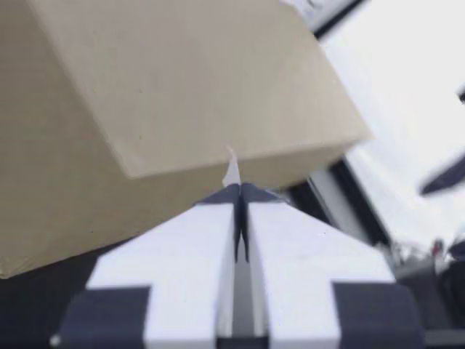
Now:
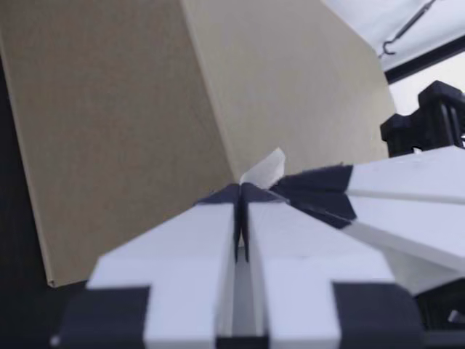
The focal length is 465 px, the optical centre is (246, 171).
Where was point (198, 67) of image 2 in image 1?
[67, 63]
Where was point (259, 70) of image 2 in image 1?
[138, 54]
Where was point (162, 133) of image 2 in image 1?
[52, 126]
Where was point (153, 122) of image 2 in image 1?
[44, 118]
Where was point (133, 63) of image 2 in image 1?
[18, 71]
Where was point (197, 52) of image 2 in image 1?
[64, 50]
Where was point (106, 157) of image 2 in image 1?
[17, 157]
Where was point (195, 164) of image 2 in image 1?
[82, 146]
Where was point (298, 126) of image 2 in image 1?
[190, 96]
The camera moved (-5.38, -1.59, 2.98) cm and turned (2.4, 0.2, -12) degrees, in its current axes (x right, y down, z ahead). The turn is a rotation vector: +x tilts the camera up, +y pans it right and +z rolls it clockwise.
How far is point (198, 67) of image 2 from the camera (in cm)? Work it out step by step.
In image 1: (67, 63)
Lens distortion: small
Corrected for the turn = (67, 63) rotated by (-2.4, -0.2, 12) degrees = (91, 49)
Parallax in x = 91 - 198 = -107 px
Pixels from centre = 91 - 246 = -155 px
Depth = (focal length * move right - pixels from centre * move ahead) / parallax = (465 * (-5.38) - (-155) * 2.98) / (-107) = (-2501.7 - (-461.9)) / (-107) = -2039.8 / (-107) = 19.1 cm
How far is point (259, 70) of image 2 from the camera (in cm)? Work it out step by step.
In image 1: (138, 54)
Lens distortion: small
Corrected for the turn = (138, 54) rotated by (-2.4, -0.2, 12) degrees = (162, 55)
Parallax in x = 162 - 259 = -97 px
Pixels from centre = 162 - 246 = -84 px
Depth = (focal length * move right - pixels from centre * move ahead) / parallax = (465 * (-5.38) - (-84) * 2.98) / (-97) = (-2501.7 - (-250.32)) / (-97) = -2251.38 / (-97) = 23.2 cm
